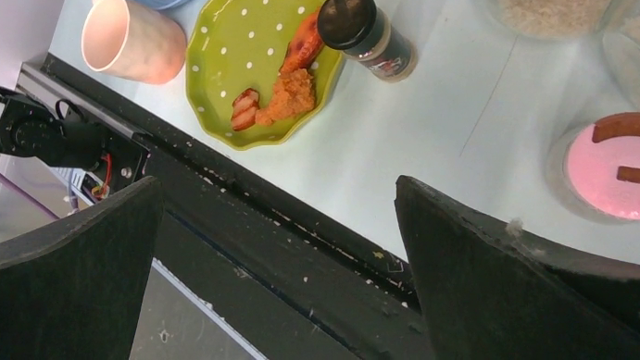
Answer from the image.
In this gripper-camera view, which is closer to the fingertips: the pink cup at (133, 41) or the black-capped spice bottle at (357, 31)?
1) the black-capped spice bottle 2) the pink cup
1
Is the pink-lidded jar at (608, 160) or the green plate at (258, 6) located farther from the gripper's fingertips?
1) the green plate 2) the pink-lidded jar
1
